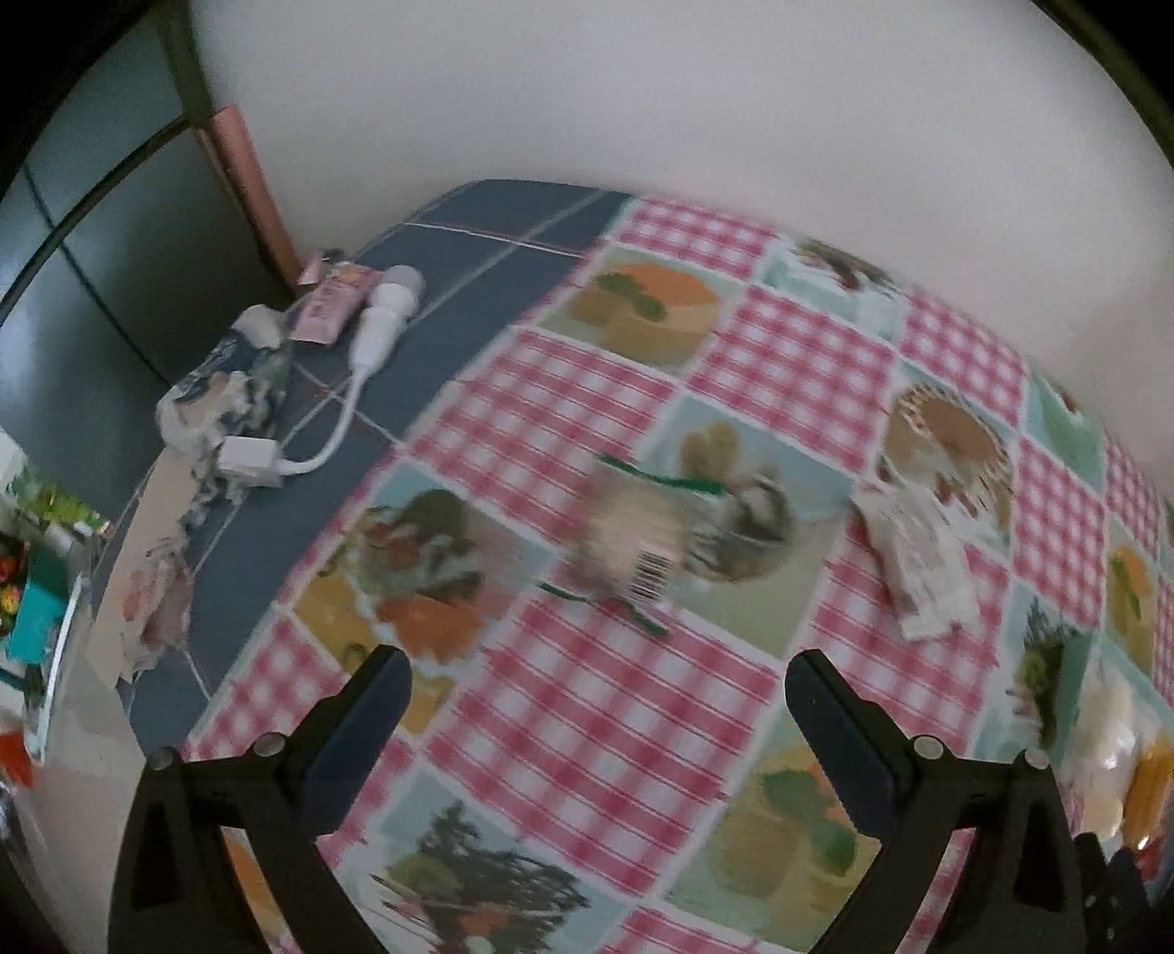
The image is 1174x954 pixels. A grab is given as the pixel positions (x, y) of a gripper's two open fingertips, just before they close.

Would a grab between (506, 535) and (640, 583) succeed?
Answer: No

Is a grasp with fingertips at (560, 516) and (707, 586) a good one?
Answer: Yes

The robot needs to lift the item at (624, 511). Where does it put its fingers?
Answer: [[559, 552], [704, 549]]

